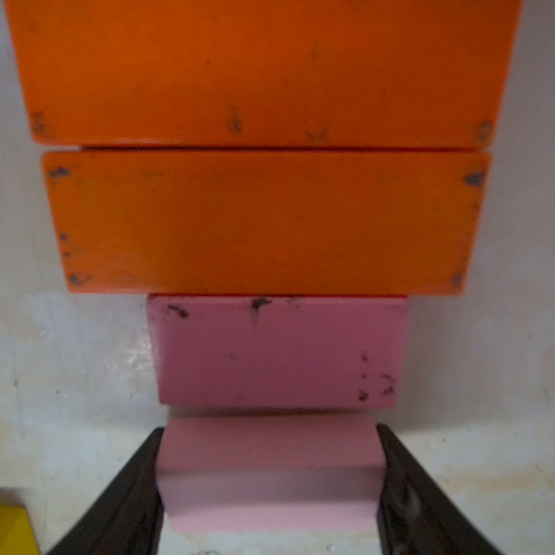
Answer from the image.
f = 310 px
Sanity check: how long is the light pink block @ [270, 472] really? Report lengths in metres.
Approximately 0.059m.
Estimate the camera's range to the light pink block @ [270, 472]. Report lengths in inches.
Approximately 3.2in.
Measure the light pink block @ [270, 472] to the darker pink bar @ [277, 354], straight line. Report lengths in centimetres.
Approximately 3.0cm.
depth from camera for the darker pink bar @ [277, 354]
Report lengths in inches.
Approximately 3.0in.
